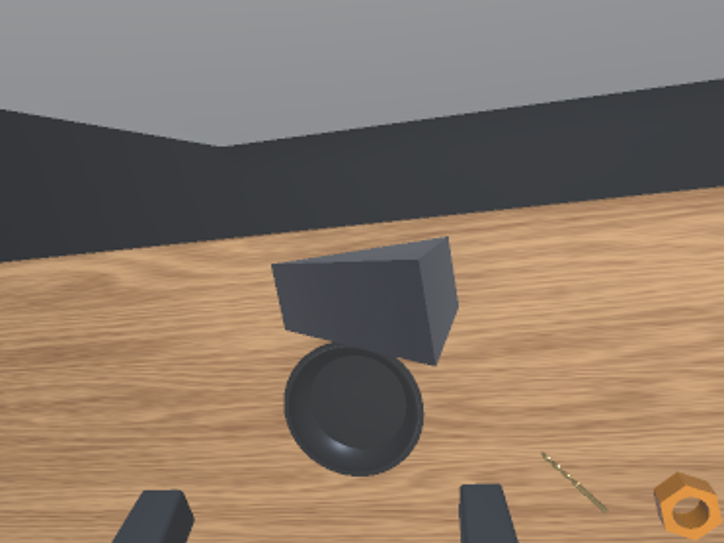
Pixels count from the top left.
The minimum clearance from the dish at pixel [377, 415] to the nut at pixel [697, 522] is 14.9 cm.
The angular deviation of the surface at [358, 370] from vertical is 90 degrees.
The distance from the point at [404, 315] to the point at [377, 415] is 14.5 cm.
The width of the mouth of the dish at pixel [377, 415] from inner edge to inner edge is 8.5 cm.
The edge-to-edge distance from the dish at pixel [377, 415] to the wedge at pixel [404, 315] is 0.8 cm.
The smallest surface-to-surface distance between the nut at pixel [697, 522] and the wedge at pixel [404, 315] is 16.7 cm.
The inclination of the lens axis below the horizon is 74 degrees.
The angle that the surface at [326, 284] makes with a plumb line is 43 degrees.
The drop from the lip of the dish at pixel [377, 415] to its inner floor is 1.3 cm.
